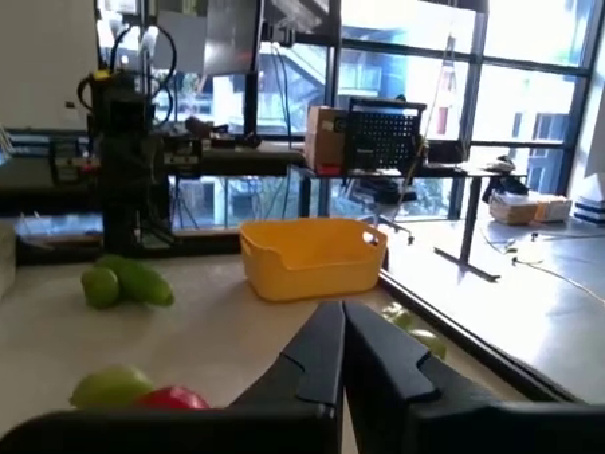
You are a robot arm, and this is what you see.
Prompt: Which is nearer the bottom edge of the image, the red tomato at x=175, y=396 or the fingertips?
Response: the red tomato at x=175, y=396

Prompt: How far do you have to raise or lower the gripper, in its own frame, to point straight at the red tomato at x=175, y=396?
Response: down by 14.9 cm

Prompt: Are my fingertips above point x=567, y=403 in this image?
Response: yes

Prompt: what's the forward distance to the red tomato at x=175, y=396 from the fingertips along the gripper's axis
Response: 14.7 cm

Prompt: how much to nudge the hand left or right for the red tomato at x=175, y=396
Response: left by 10.1 cm

